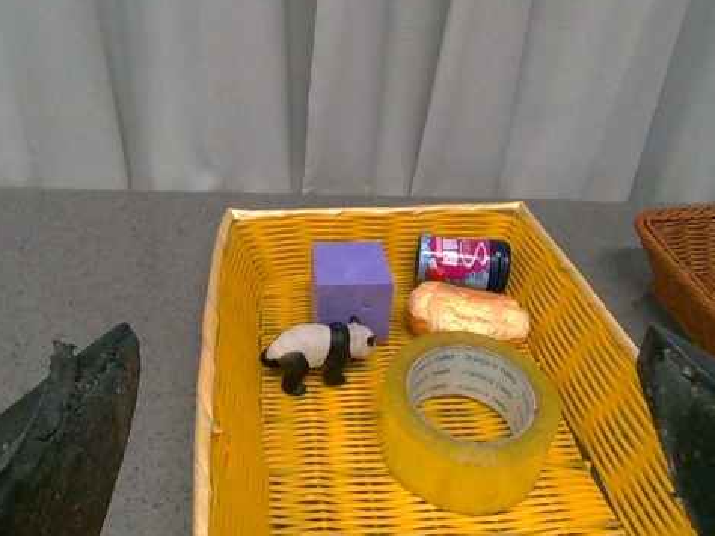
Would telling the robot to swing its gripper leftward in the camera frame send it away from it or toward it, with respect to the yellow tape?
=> Away from it
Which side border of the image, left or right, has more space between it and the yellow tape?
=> Left
